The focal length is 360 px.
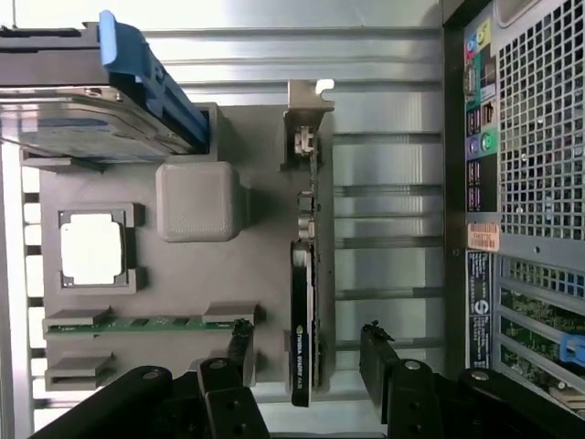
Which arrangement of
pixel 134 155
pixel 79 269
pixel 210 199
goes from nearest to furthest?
1. pixel 210 199
2. pixel 134 155
3. pixel 79 269

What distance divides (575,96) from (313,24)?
18.3 cm

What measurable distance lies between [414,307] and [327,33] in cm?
22.1

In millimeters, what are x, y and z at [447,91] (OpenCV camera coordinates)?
(112, -95, 257)

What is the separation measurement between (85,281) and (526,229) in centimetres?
28.4

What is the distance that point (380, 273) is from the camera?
0.278 meters

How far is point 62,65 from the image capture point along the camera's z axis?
0.382 ft

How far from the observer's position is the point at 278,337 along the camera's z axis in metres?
0.273

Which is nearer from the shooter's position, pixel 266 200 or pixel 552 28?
pixel 552 28

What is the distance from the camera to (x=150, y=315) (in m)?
0.269

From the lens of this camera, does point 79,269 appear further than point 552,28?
Yes

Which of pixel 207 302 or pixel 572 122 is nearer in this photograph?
pixel 572 122

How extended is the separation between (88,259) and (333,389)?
0.207 m

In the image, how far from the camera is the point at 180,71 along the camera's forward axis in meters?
0.272

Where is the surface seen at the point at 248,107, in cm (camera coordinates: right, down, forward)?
(-3.2, -8.6, 26.7)

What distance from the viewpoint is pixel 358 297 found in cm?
27.9

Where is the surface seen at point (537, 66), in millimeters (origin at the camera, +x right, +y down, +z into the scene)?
(129, -82, 186)

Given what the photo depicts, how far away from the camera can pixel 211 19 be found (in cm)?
27.1

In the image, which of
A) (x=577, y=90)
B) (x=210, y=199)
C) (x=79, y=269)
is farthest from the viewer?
(x=79, y=269)

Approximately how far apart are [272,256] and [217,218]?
0.146 m

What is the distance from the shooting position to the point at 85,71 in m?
0.116

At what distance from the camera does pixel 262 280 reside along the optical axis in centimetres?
27.2

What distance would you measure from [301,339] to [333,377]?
0.105 m
